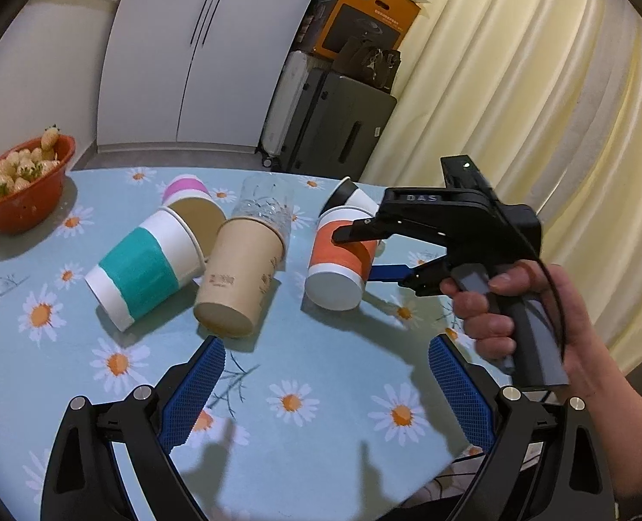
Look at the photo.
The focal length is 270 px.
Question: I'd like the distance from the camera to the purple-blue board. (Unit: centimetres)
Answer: I don't see the purple-blue board anywhere in the frame.

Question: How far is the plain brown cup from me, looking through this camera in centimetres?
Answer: 19.4cm, roughly.

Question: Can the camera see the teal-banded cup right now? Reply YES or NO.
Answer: YES

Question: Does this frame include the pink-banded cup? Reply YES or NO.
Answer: YES

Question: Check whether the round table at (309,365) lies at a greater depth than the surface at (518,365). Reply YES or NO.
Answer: YES

